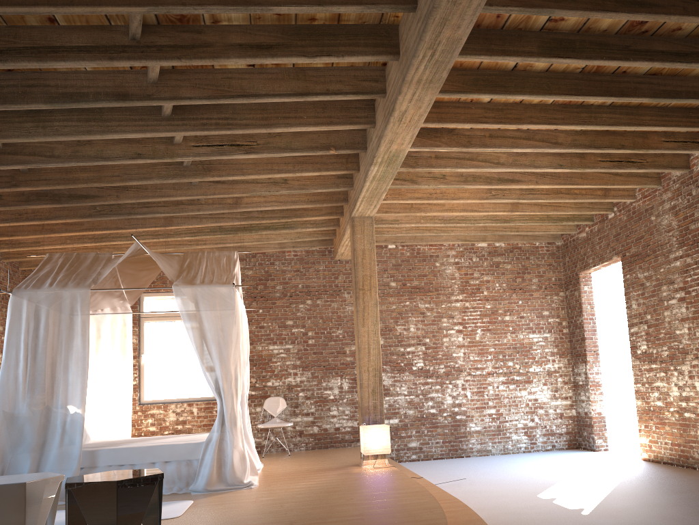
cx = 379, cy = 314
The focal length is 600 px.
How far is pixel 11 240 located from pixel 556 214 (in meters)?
8.05

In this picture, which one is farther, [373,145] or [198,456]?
[198,456]

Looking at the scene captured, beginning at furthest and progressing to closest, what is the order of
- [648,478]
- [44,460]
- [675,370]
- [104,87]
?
[675,370], [648,478], [44,460], [104,87]

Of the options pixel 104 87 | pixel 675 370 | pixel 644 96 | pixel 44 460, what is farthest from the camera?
pixel 675 370

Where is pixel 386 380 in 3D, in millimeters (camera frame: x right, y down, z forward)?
(126, 1105, 10127)

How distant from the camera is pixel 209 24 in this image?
14.1 feet

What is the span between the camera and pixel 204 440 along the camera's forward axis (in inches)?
251

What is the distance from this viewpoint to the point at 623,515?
17.5 ft

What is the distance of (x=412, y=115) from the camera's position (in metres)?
4.93

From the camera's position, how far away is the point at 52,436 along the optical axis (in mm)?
5966

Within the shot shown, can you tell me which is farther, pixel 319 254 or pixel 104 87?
pixel 319 254

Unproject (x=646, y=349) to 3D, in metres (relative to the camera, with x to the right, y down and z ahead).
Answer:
(3.77, 0.49, 8.48)

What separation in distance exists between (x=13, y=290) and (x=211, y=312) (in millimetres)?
1942

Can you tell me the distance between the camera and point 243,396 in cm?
776

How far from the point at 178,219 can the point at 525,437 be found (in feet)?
21.8

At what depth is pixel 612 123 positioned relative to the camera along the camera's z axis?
604cm

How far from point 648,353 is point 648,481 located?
2.16m

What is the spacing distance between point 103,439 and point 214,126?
4.51 meters

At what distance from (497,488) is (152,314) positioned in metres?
6.09

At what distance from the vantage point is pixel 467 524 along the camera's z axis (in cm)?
467

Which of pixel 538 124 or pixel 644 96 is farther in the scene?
pixel 538 124

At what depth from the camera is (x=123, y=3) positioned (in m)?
3.60

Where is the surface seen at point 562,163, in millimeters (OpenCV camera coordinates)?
(2184, -1802, 7197)
